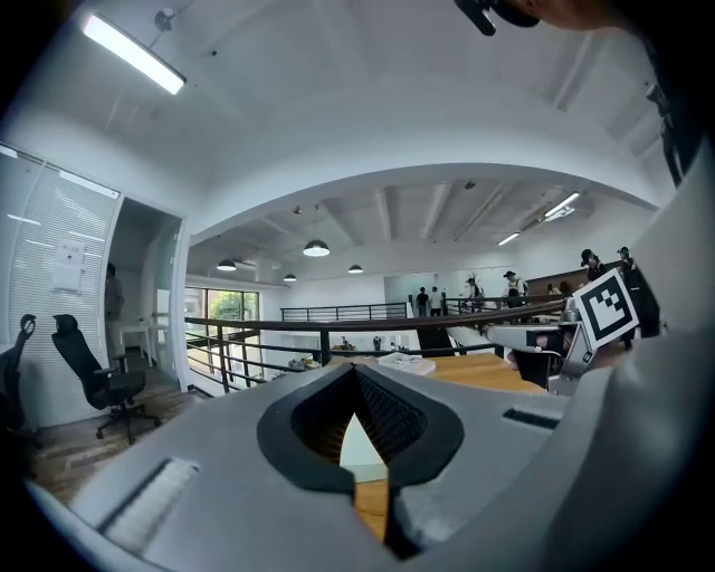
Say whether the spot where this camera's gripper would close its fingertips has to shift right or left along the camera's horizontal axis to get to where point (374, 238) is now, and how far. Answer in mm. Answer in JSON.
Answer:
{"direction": "right", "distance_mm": 795}

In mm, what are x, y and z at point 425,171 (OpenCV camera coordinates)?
(575, -904, 1172)

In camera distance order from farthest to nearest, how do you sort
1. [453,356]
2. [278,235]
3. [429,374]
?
[278,235] → [453,356] → [429,374]

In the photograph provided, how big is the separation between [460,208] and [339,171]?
460.9 centimetres

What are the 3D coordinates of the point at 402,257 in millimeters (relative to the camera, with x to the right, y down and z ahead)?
(2051, -1049, 6990)

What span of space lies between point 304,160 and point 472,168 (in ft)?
5.052

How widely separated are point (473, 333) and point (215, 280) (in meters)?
7.858

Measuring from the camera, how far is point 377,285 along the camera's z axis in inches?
283.22

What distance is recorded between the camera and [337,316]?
7.379 metres

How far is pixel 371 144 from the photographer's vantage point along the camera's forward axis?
1.256 m

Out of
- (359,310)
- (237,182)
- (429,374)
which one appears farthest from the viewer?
(359,310)

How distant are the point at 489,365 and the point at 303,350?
1300 mm

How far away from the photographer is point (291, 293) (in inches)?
304.45

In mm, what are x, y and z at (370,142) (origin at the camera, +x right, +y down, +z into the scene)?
(142, -1265, 1264)

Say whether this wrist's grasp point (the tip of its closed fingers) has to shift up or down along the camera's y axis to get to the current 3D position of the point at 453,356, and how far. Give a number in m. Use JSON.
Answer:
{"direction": "down", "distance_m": 0.405}

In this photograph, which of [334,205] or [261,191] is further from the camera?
[334,205]

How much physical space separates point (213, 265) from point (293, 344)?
462.6cm

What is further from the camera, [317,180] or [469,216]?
[469,216]

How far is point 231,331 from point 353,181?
273.39 inches

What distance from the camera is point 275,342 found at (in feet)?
23.067

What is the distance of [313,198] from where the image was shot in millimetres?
1503

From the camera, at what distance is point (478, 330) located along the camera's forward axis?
148.23 inches

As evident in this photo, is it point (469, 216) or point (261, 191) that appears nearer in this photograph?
point (261, 191)

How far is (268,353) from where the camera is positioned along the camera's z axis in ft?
21.962

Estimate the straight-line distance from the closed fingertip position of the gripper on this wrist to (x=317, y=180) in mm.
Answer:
1596

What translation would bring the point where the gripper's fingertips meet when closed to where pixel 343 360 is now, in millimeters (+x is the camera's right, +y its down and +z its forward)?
(-81, 459, 929)

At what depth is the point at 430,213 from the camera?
188.95 inches
